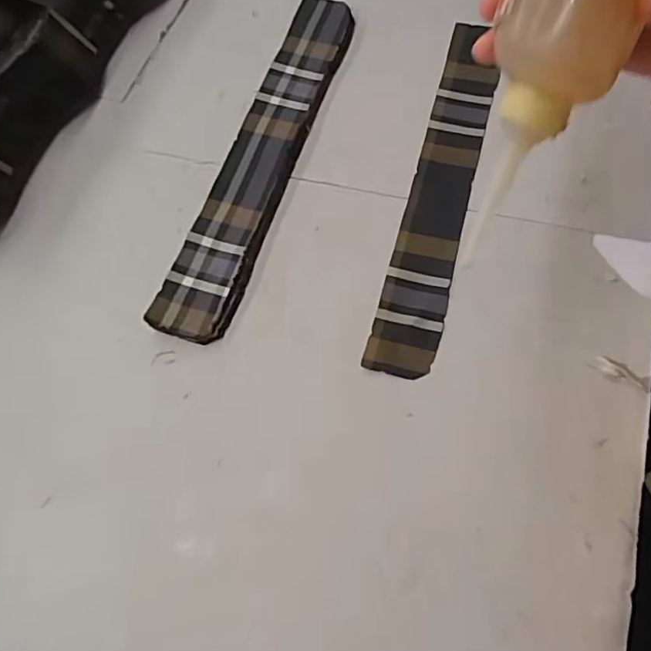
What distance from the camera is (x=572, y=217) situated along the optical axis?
33.1 centimetres

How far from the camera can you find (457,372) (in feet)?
1.065

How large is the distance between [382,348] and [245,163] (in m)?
0.156

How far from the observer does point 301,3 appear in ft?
1.349

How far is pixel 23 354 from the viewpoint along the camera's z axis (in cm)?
39.7

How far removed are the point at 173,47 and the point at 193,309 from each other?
0.690ft

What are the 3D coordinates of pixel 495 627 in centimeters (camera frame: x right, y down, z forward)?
(8.6, 14.8, 29.6)

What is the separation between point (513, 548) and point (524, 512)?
1.8 cm

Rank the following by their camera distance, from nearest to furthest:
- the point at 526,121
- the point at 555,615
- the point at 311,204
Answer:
the point at 526,121 < the point at 555,615 < the point at 311,204

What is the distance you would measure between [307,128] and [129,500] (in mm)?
249

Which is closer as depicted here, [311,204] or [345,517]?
[345,517]

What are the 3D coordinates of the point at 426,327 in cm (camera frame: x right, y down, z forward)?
(6.0, 0.0, 33.6)

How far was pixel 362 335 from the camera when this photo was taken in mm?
343

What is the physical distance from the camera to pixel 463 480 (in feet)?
1.031

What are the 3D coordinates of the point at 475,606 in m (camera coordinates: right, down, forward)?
(0.078, 0.140, 0.302)

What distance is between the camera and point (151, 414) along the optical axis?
365 millimetres

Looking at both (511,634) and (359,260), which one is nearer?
(511,634)

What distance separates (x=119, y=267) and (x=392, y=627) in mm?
268

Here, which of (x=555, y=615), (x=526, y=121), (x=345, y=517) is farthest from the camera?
(x=345, y=517)

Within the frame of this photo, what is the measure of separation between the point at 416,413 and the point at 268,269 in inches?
5.11

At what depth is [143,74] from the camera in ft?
1.399

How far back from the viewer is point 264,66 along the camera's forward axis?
1.318ft
